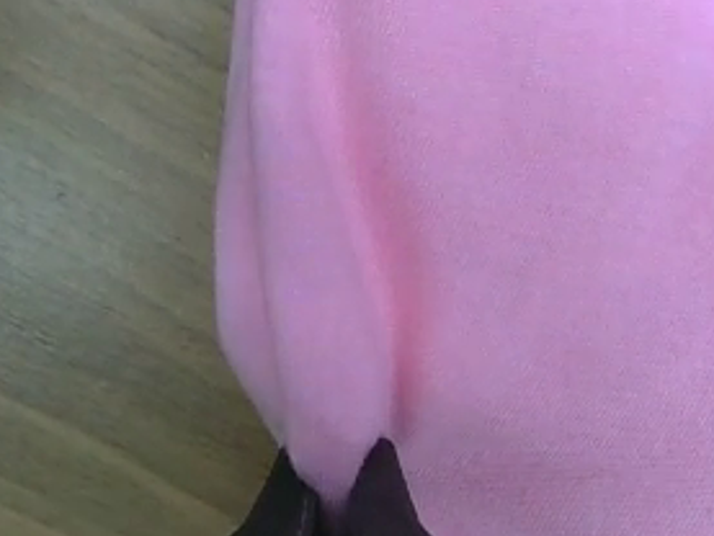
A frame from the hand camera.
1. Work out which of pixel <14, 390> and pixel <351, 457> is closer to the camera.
Pixel <351, 457>.
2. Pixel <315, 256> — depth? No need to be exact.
0.14m.
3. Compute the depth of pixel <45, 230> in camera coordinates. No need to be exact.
0.15m.
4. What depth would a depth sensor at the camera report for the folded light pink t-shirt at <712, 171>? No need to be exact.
0.14m.
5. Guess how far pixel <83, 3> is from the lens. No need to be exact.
0.14m.
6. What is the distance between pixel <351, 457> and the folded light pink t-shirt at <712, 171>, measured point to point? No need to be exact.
0.06m.
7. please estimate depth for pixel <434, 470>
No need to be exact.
0.15m.
